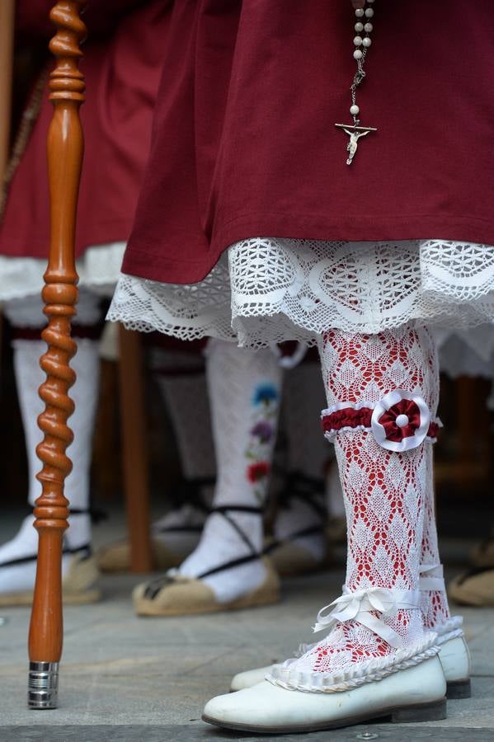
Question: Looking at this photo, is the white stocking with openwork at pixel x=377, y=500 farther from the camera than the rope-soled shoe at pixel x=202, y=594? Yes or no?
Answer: No.

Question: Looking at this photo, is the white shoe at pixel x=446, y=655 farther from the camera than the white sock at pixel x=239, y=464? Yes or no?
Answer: No.

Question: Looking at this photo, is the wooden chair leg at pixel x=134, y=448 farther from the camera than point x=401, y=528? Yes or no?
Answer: Yes.

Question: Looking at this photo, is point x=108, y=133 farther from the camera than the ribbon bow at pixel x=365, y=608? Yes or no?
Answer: Yes.

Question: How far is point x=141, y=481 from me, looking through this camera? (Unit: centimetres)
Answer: That's 292.0 cm.

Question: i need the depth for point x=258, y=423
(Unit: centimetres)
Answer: I'd say 252.1 cm.

